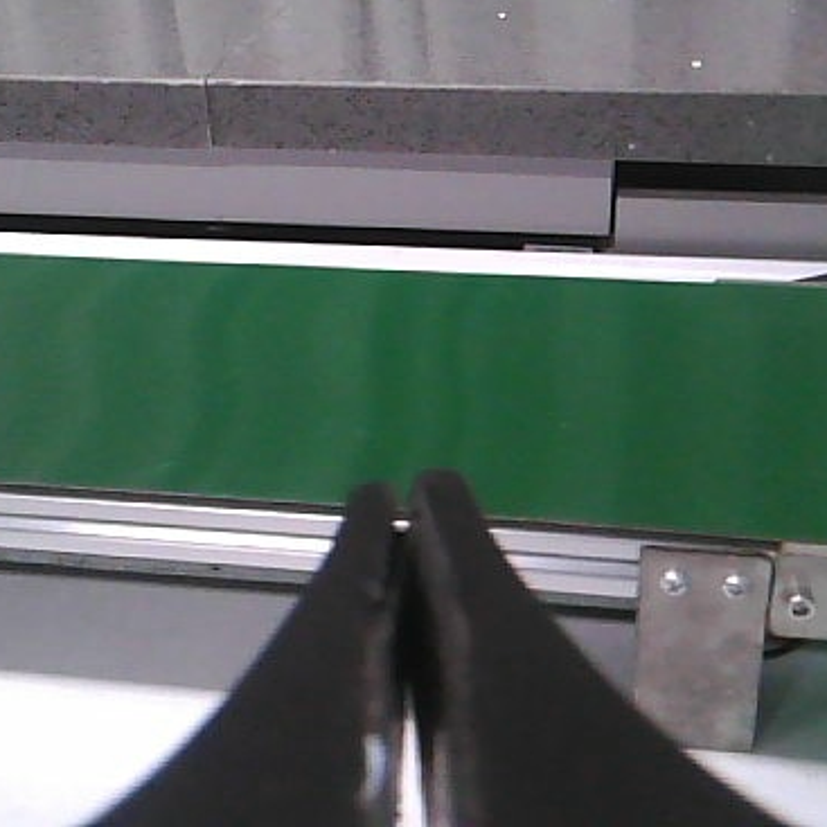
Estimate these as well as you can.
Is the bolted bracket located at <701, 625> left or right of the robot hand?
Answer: right
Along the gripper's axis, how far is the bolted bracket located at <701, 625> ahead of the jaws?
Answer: ~15.1 cm
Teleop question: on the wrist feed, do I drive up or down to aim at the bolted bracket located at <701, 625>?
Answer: down
